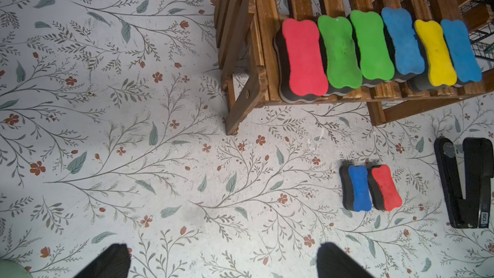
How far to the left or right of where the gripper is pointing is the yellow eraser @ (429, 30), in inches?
Something like 8.7 inches to the right.
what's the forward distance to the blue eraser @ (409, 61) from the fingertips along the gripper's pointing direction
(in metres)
0.149 metres along the approach axis.
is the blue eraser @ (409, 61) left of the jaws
no
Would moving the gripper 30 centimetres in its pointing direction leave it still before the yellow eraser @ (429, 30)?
no
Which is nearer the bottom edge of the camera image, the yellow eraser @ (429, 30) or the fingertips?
The fingertips are closer to the bottom edge than the yellow eraser @ (429, 30).
